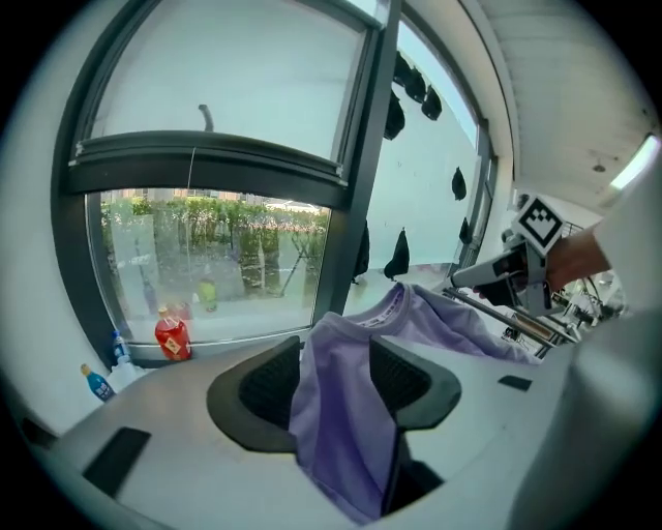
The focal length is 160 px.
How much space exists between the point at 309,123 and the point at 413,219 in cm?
73.0

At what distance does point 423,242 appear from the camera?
3.282 feet

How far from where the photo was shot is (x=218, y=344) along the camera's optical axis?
0.491 metres

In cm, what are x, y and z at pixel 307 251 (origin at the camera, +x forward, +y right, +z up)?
(56.5, -10.1, 4.5)

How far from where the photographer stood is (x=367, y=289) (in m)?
0.879

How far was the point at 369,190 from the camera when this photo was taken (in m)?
0.483

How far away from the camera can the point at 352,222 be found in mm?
494

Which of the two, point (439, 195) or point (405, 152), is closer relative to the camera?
point (405, 152)

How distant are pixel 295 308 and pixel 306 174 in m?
0.516

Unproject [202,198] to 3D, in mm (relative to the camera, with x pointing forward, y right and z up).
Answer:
(330, -363, 178)

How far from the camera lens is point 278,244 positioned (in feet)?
1.647

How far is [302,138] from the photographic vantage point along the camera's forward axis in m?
0.379

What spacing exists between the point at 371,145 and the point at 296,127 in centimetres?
23.8

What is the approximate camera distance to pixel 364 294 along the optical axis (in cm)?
88.7

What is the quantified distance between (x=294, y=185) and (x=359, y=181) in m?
0.201

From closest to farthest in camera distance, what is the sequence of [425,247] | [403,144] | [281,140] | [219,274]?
[281,140] → [219,274] → [403,144] → [425,247]

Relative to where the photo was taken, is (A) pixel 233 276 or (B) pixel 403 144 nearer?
(A) pixel 233 276
